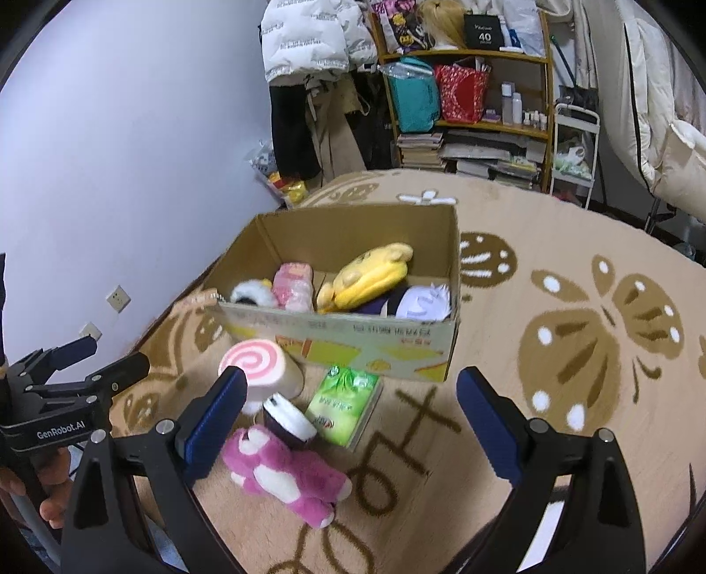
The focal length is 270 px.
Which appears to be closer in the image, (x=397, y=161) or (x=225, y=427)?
(x=225, y=427)

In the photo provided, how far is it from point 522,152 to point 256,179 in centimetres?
125.4

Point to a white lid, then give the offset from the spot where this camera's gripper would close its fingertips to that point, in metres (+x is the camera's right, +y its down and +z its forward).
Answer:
[289,422], offset (-0.050, 0.064, 0.062)

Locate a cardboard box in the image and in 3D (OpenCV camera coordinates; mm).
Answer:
(353, 340), at (1, 38, 218)

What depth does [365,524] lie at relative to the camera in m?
0.169

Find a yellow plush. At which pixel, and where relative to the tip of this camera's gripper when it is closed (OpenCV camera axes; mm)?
(366, 276), offset (13, -53, 140)

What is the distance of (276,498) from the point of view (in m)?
0.195

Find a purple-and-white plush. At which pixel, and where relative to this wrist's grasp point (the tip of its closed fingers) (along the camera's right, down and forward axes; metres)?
(419,303), offset (0.061, -0.027, 0.117)

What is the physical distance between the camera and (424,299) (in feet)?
0.814

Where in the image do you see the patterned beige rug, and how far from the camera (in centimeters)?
[574, 353], 22.1 centimeters

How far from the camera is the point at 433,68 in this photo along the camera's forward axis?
77.2cm

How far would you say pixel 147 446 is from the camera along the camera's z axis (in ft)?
0.173

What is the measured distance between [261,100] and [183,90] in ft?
1.352

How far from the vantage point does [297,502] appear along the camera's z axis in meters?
0.169

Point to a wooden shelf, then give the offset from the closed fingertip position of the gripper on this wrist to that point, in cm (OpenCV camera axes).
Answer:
(494,126), offset (57.1, -70.4, 70.7)

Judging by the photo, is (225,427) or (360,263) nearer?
(225,427)

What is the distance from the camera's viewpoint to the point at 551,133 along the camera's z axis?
689 millimetres

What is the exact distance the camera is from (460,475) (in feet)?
0.597

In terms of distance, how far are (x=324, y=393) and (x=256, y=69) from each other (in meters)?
1.441

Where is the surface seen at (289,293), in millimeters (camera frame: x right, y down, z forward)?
(-75, 1, 322)

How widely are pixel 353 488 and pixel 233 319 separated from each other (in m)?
0.195

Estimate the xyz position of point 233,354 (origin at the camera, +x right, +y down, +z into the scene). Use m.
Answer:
(-0.124, 0.064, 0.260)
